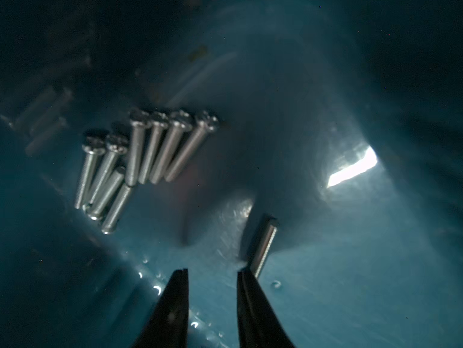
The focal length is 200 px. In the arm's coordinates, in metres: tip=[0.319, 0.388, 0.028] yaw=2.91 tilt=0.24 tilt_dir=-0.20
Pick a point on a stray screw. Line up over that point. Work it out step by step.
Stray screw: at (264, 245)
Spot straight below the gripper: (228, 254)
Error right in the picture ~ 0.018 m
Error up in the picture ~ 0.009 m
Picture right, in the arm's axes = (cos(yaw), sin(yaw)) = (cos(2.91), sin(2.91)) = (-0.973, 0.230)
Picture up, in the arm's axes = (-sin(yaw), cos(yaw)) = (-0.230, -0.973)
Move = error right * picture right + error up * picture up = 0.018 * (-0.973, 0.230) + 0.009 * (-0.230, -0.973) = (-0.020, -0.005) m
Goal = tip + move = (0.319, 0.388) + (-0.020, -0.005) = (0.299, 0.383) m
Distance to move = sqrt((-0.020)**2 + (-0.005)**2) = 0.021 m
Lined up before moving (within 0.02 m)? 0.021 >= 0.02, so no
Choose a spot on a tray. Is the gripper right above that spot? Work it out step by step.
Tray: at (344, 283)
Spot straight below the gripper: (228, 254)
Error right in the picture ~ 0.059 m
Error up in the picture ~ -0.006 m
Picture right, in the arm's axes = (cos(yaw), sin(yaw)) = (cos(2.91), sin(2.91)) = (-0.973, 0.230)
Picture up, in the arm's axes = (-sin(yaw), cos(yaw)) = (-0.230, -0.973)
Move = error right * picture right + error up * picture up = 0.059 * (-0.973, 0.230) + (-0.006) * (-0.230, -0.973) = (-0.056, 0.019) m
Goal = tip + move = (0.319, 0.388) + (-0.056, 0.019) = (0.263, 0.407) m
Distance to move = sqrt((-0.056)**2 + 0.019**2) = 0.059 m
Lined up (within 0.02 m)? 0.059 >= 0.02, so no
